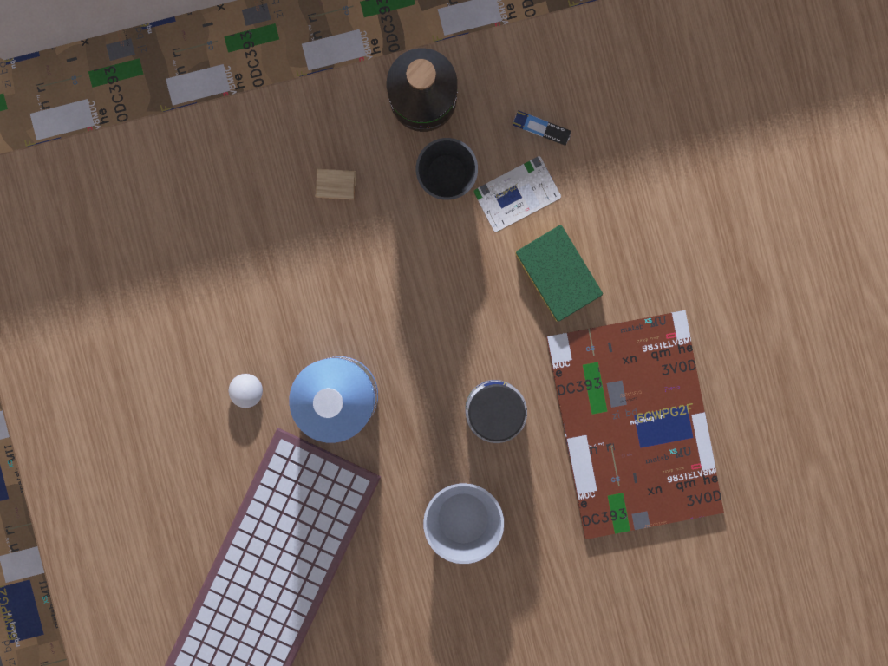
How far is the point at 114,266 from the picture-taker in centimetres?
302.6

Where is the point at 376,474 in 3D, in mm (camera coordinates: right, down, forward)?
(-76, 161, 3016)

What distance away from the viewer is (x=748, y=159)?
9.926ft

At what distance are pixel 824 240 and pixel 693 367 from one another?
0.683ft

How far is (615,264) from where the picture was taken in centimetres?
302.6

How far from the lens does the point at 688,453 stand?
3013 millimetres

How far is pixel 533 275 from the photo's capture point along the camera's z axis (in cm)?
299.0

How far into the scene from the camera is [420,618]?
3027 mm

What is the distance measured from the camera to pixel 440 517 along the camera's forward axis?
3.023 metres

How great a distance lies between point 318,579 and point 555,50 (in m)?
0.657

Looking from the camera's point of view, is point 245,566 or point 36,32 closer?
point 245,566

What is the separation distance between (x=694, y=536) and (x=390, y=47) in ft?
3.617

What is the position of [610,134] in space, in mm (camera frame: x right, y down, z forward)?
(189, -225, 3025)

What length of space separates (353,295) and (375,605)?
1.160ft

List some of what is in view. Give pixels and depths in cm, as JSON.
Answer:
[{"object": "book", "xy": [635, 424], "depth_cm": 301.3}, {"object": "cup", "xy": [463, 523], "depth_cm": 302.3}]

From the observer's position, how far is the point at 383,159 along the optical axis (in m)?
3.025

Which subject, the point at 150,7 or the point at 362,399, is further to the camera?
the point at 150,7

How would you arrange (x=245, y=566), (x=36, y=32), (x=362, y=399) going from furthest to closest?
(x=36, y=32) > (x=245, y=566) > (x=362, y=399)
